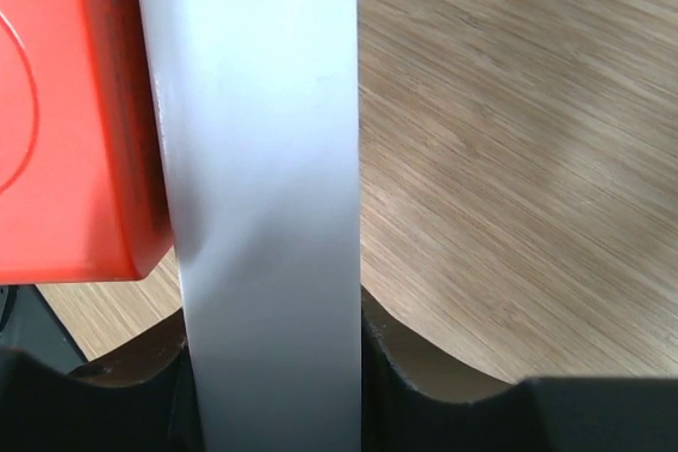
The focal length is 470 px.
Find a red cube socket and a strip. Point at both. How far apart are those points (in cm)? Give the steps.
Red cube socket: pixel (31, 83), depth ≈ 5.6 cm
Strip: pixel (250, 24), depth ≈ 6.5 cm
Offset in the image plane ≈ 2.8 cm
Depth offset = 6.5 - 5.6 = 0.9 cm
Total distance = sqrt(offset in the image plane^2 + depth offset^2) = sqrt(2.8^2 + 0.9^2) = 2.9 cm
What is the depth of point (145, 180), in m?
0.070
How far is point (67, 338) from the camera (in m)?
0.398
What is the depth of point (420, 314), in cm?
21.6
